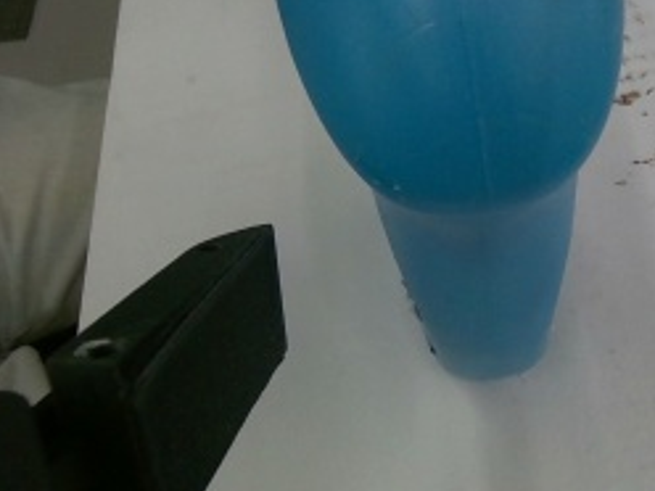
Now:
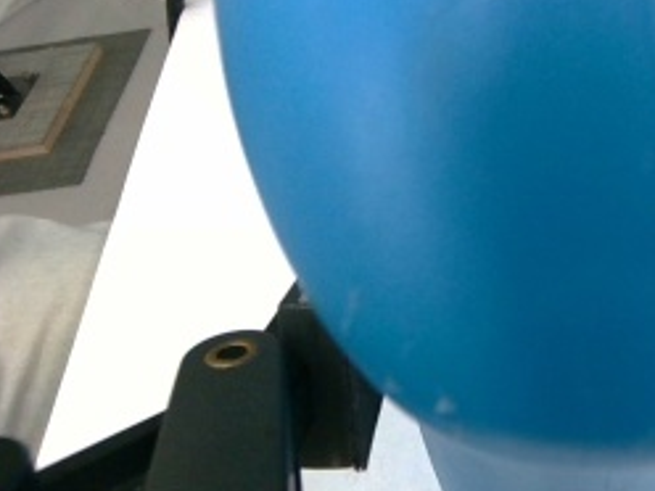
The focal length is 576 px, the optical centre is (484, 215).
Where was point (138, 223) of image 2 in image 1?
[133, 88]
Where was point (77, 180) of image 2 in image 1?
[22, 34]
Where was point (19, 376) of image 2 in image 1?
[26, 223]
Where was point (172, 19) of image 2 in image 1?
out of view
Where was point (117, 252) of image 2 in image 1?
[118, 113]
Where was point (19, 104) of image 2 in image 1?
out of view
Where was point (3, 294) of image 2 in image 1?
out of view
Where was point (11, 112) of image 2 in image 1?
out of view
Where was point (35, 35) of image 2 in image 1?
out of view
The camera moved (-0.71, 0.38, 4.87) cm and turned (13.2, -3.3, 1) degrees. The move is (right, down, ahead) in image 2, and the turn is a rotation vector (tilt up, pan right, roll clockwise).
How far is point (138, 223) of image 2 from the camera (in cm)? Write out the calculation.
Match in image 1: (133, 88)
Lens distortion: small
Without the rotation = (133, 88) rotated by (-13.2, 3.3, -1) degrees = (183, 230)
Disparity in x = 183 - 138 = 45 px
Pixels from centre = 183 - 484 = -301 px
Depth = (focal length · move right - pixels from centre · move ahead) / disparity = (576 · (-0.71) - (-301) · 4.87) / 45 = (-408.96 - (-1465.87)) / 45 = 1056.91 / 45 = 23.5 cm
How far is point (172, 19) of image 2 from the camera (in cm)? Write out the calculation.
Match in image 1: out of view, so can't triangulate
Depth by eye ≈ 35.2 cm
